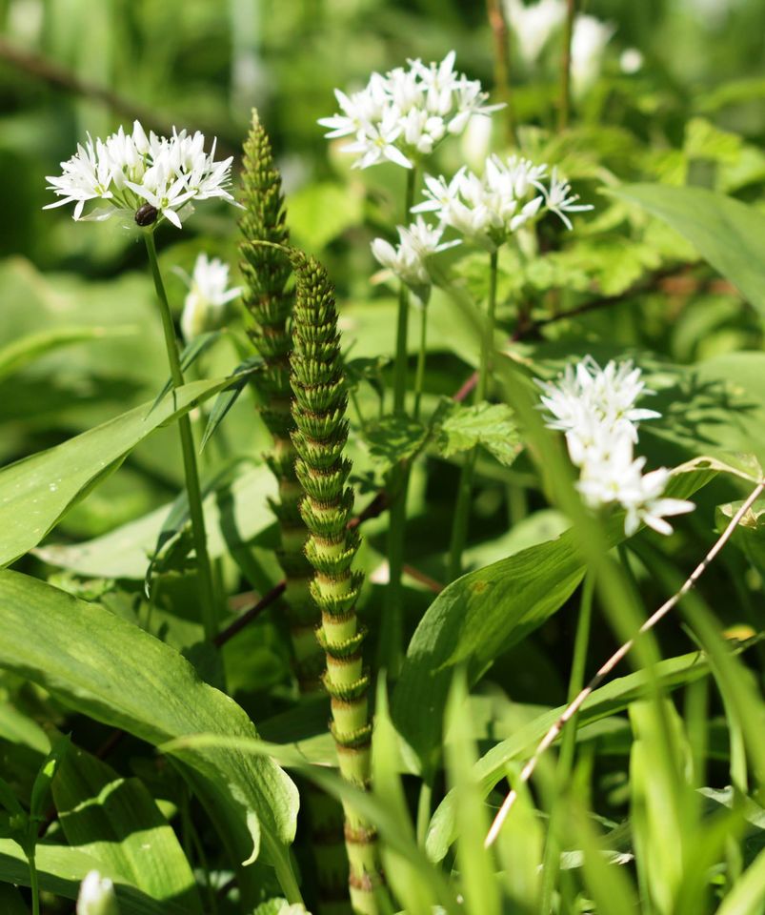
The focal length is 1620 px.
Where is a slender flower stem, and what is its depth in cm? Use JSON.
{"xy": [397, 485], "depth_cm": 46.9}
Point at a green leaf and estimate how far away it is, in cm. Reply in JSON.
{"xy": [489, 624], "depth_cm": 42.3}
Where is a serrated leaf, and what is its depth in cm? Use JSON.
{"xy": [480, 431], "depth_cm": 43.3}
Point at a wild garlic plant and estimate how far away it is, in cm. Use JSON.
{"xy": [149, 205], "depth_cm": 40.3}
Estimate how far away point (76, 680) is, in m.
0.371
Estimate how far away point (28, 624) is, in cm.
38.3
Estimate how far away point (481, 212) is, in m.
0.418
